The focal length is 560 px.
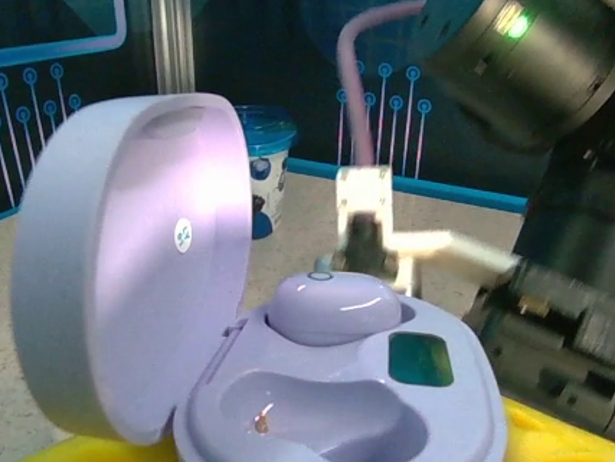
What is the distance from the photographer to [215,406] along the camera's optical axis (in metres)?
0.06

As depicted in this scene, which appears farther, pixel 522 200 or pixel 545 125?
pixel 522 200

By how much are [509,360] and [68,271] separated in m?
0.15

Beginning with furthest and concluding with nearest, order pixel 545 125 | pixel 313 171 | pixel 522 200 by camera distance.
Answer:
pixel 313 171 > pixel 522 200 > pixel 545 125

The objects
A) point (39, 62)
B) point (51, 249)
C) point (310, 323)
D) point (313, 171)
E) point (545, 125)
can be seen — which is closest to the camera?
point (51, 249)

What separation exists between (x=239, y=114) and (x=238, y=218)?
0.46m

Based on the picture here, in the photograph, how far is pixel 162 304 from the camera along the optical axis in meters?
0.07

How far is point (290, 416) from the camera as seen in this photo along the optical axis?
6.9 cm

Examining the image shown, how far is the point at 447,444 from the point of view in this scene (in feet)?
0.19

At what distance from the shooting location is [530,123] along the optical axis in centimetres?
19.6

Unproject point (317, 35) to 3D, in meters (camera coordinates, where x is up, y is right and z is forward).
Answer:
(0.252, 0.013, 0.717)

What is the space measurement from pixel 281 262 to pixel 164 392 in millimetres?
441

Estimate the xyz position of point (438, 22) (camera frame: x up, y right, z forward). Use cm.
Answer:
(7.4, 4.7, 19.6)

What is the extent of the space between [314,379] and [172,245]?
0.03m

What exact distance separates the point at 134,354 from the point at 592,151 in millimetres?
191

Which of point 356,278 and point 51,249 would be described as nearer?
point 51,249

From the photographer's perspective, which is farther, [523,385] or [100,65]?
[100,65]

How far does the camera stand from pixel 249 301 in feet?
1.47

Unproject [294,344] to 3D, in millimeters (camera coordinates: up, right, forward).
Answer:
(-16, -2, 78)

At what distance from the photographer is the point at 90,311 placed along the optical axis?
0.05 metres

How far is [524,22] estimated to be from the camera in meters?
0.17

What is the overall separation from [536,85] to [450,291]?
0.30 metres

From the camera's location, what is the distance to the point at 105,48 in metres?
0.71
